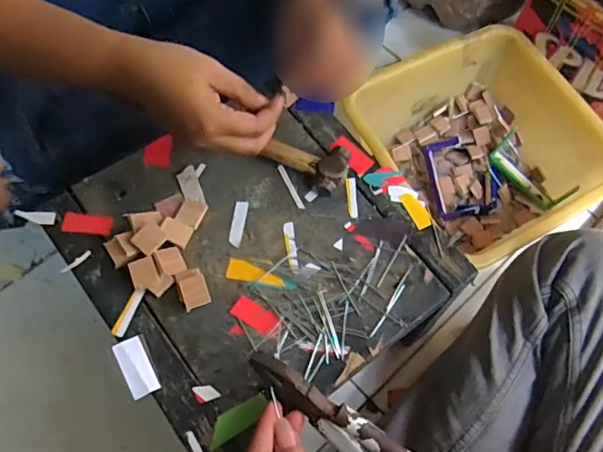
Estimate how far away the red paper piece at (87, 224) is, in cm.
43.8
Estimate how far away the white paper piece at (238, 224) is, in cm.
44.4
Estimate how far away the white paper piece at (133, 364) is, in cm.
38.9
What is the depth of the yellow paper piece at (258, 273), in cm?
42.8
